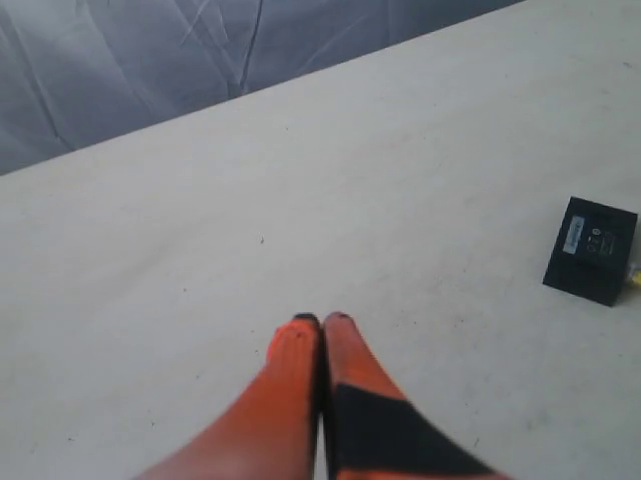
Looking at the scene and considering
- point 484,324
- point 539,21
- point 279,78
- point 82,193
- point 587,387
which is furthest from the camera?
point 279,78

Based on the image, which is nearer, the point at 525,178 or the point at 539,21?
the point at 525,178

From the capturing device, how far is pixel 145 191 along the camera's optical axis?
0.546m

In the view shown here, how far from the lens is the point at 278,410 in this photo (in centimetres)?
7.6

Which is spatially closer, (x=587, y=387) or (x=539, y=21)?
(x=587, y=387)

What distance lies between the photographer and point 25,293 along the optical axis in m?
0.477

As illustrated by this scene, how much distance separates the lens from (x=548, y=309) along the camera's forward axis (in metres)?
0.400

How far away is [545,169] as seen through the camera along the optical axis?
493 mm

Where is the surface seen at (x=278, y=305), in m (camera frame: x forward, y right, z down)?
(0.433, -0.035, 0.077)

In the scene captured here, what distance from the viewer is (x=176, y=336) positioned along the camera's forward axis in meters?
0.427

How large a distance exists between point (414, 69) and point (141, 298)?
16.51 inches

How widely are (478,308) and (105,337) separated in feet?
1.053

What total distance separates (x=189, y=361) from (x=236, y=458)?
374 millimetres

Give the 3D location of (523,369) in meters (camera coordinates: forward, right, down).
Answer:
(0.373, 0.153, 0.114)

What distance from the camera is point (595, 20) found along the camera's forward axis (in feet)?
2.094

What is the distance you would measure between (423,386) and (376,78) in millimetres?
390

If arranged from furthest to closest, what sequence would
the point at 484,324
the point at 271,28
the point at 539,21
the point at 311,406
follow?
1. the point at 271,28
2. the point at 539,21
3. the point at 484,324
4. the point at 311,406

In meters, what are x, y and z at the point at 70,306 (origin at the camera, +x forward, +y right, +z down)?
(0.461, -0.230, 0.082)

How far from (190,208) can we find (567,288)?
363 mm

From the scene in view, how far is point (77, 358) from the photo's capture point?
42.7cm

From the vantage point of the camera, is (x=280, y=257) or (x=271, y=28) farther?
(x=271, y=28)

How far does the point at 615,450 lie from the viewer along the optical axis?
33.1cm

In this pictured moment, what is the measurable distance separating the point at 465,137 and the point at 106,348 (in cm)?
41.0
